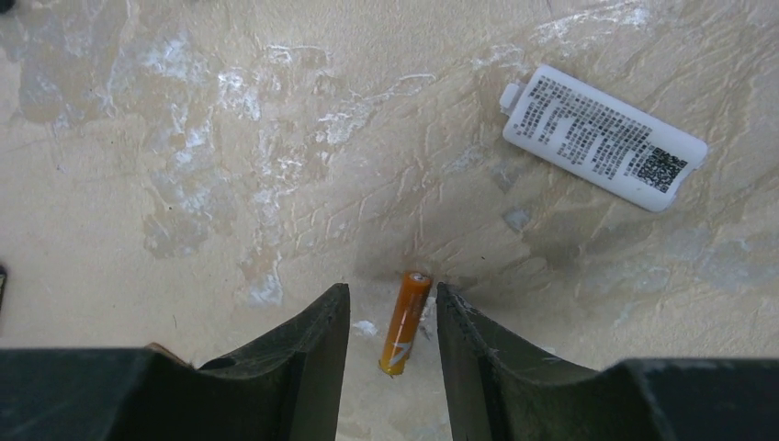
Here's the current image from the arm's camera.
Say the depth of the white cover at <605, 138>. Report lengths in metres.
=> 0.119 metres.
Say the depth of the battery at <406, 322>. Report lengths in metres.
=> 0.152 metres.
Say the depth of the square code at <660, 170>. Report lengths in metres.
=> 0.119 metres.
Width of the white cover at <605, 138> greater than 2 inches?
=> No.
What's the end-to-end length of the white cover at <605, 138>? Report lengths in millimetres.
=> 60 millimetres.
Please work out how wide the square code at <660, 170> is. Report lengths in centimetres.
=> 1.1 centimetres.
